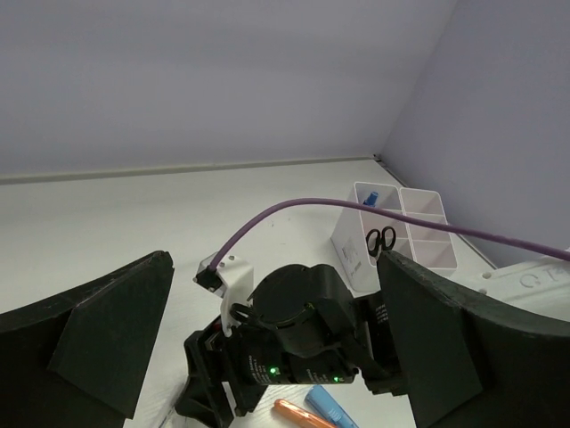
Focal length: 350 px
* **distance camera to the point at [354, 360] (mm):** 277
* **the point at [354, 360] distance from the point at [310, 157] (mm):** 738
* **the point at [310, 157] distance from lens (mm):** 960
* **direct distance the point at [457, 304]–the point at [179, 100] (mm):** 692
* **the point at [408, 146] distance from lens (mm):** 1014
* **depth to the point at [457, 304] (mm):** 86
